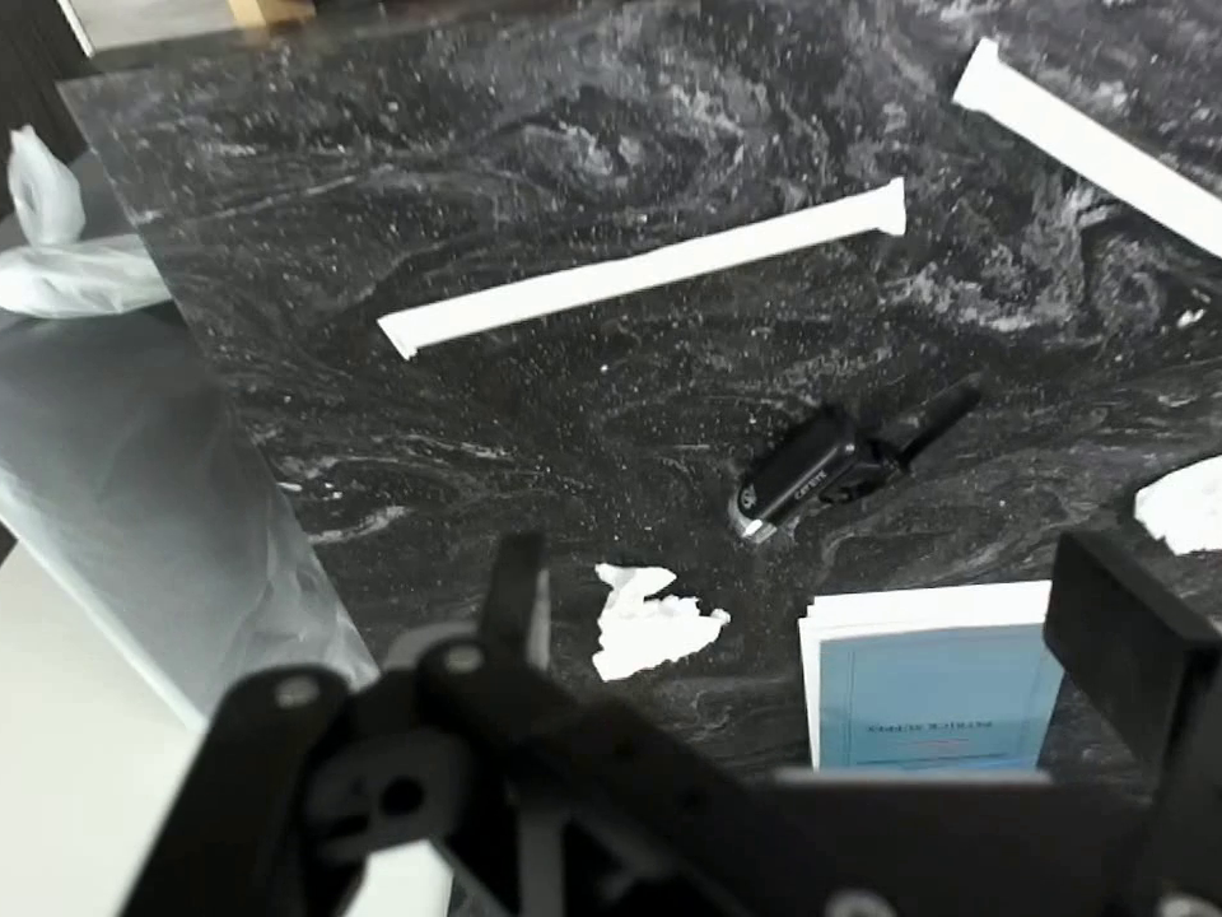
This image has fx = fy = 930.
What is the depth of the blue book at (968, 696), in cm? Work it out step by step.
Actual size ≈ 15.6 cm
Edges: (819, 698), (1055, 695)
Size in the image = √((1055 - 819)² + (698 - 695)²) = 236 px
Depth = focal length · actual size / size in the image = 930 · 15.6 / 236 = 61.5 cm
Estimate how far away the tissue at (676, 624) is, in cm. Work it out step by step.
Actual size ≈ 7.9 cm
Edges: (598, 622), (722, 626)
Size in the image = √((722 - 598)² + (626 - 622)²) = 124 px
Depth = focal length · actual size / size in the image = 930 · 7.9 / 124 = 59.2 cm
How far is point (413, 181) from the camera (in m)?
0.393
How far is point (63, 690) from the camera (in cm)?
94.3
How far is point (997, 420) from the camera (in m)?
0.478
